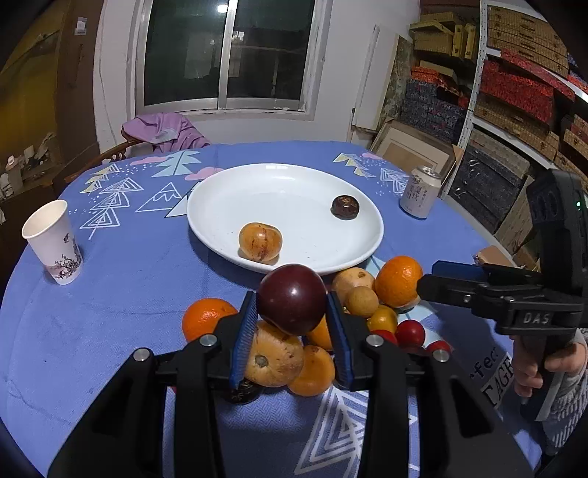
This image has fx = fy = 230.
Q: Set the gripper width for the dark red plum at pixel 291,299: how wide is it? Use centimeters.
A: Best guess: 3.9 cm.
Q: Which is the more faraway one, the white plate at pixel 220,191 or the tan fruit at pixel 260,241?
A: The white plate, it's more distant.
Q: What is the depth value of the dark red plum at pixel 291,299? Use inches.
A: Around 4.4 in.
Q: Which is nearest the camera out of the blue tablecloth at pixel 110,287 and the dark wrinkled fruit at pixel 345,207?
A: Going with the blue tablecloth.
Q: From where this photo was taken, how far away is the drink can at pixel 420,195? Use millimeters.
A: It's 356 mm away.
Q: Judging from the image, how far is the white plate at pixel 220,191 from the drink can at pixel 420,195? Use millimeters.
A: About 342 mm apart.
